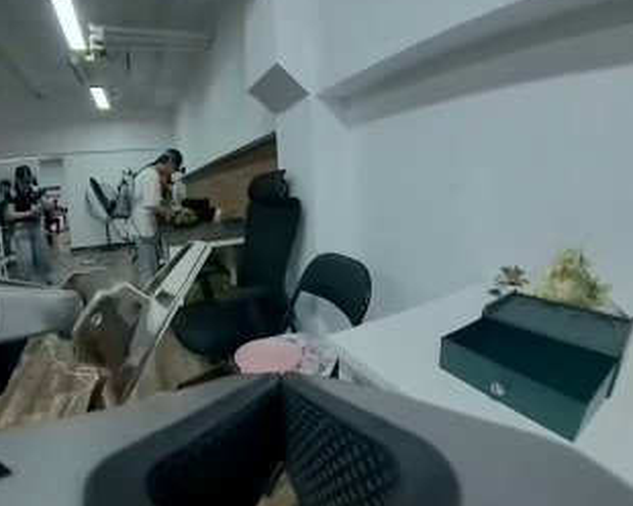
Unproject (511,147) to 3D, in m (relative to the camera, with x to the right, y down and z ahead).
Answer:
(0.550, -0.282, 0.766)

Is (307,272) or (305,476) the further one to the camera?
(307,272)

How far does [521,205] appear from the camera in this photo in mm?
777

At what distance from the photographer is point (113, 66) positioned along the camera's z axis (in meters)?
3.142

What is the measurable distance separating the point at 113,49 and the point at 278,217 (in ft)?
10.250

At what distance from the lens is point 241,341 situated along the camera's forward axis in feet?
4.070

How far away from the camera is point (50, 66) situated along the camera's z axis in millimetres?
2989

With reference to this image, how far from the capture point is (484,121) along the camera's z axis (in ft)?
2.676

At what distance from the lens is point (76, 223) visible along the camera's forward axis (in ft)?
13.156

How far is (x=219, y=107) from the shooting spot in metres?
2.794

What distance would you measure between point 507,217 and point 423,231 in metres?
0.323

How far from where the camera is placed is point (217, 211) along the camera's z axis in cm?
308.2

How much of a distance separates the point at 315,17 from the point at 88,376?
7.516 ft

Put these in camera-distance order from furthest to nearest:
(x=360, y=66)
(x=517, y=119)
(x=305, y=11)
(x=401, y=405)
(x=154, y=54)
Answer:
1. (x=154, y=54)
2. (x=305, y=11)
3. (x=360, y=66)
4. (x=517, y=119)
5. (x=401, y=405)

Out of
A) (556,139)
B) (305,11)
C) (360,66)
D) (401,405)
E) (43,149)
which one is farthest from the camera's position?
(43,149)

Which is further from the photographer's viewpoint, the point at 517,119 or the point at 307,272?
the point at 307,272

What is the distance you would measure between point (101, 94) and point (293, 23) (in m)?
4.261

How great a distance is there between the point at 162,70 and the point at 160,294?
483.6 centimetres

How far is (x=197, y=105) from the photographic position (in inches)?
144.13

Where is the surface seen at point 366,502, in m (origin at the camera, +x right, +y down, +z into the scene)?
(0.013, 0.063, 0.067)

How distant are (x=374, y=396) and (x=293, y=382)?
0.027 metres

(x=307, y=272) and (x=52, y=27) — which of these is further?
(x=52, y=27)

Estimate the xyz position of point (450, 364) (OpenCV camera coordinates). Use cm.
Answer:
(21.1, 17.7, 46.4)
